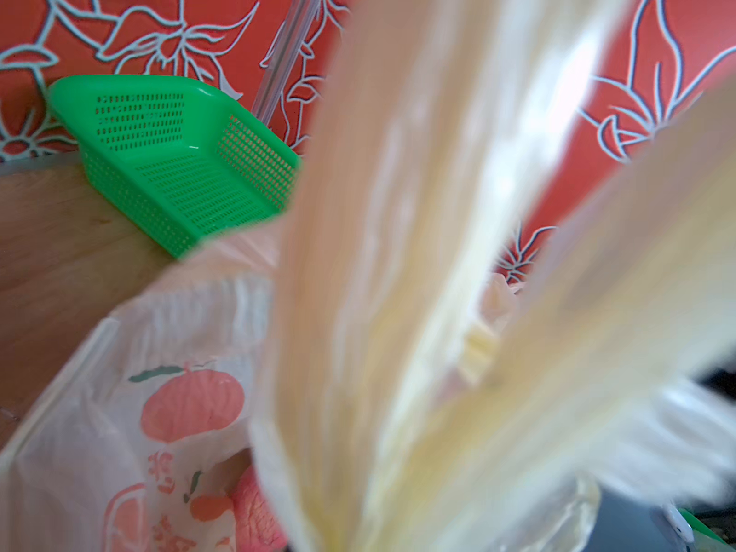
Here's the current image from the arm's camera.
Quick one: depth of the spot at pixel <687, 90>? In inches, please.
About 20.1 in.
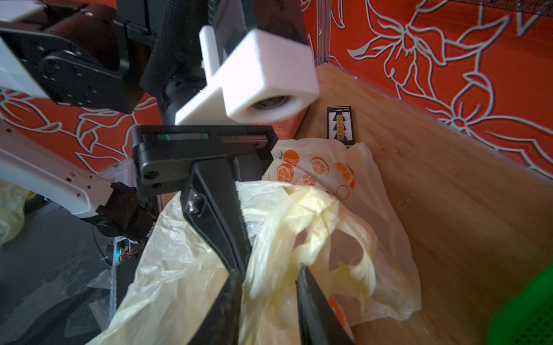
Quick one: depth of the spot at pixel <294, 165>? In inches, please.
About 19.0 in.
